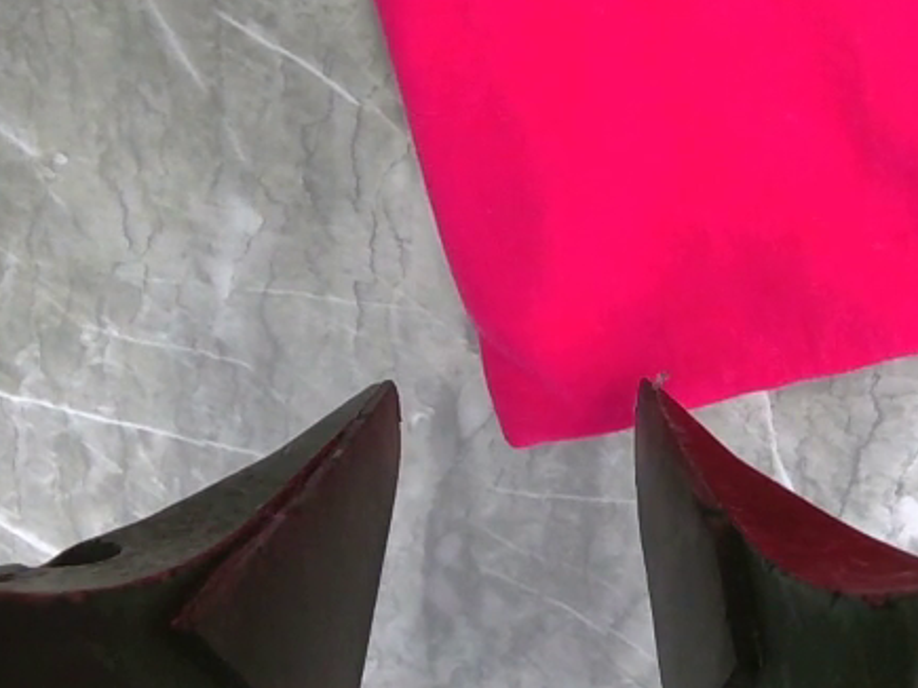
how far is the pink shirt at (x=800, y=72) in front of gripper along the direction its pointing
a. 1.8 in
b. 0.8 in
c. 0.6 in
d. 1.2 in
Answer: a
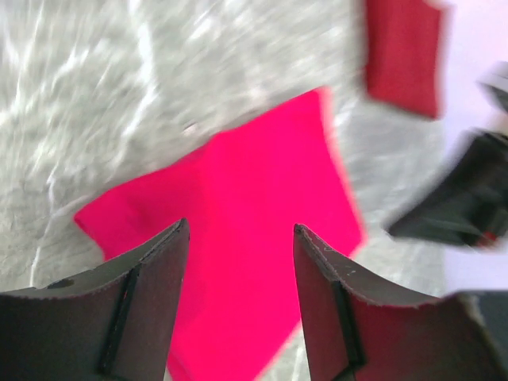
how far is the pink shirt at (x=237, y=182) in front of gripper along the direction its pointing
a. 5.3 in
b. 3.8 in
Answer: b
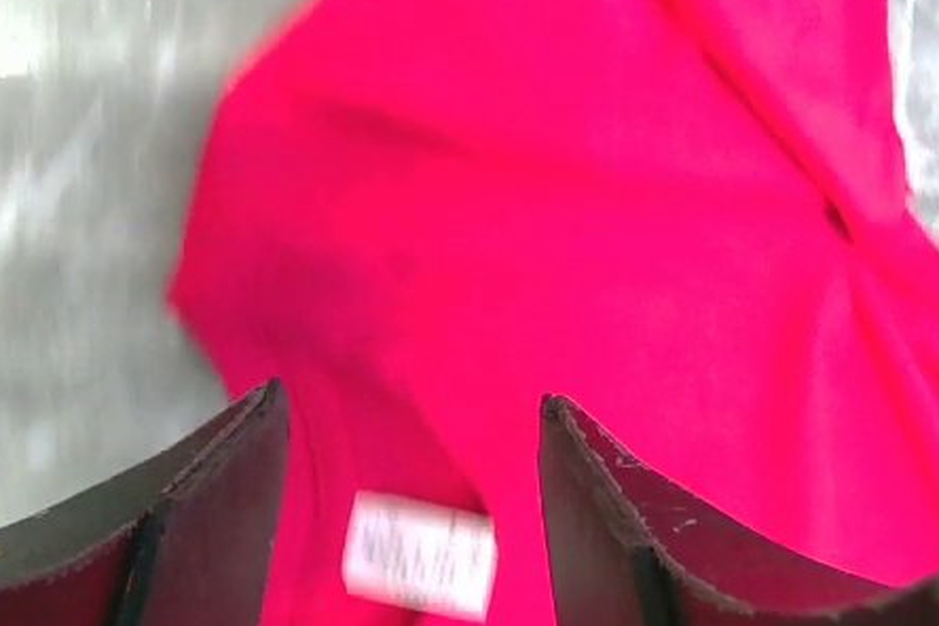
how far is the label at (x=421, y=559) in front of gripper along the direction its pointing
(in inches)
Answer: 0.6 in
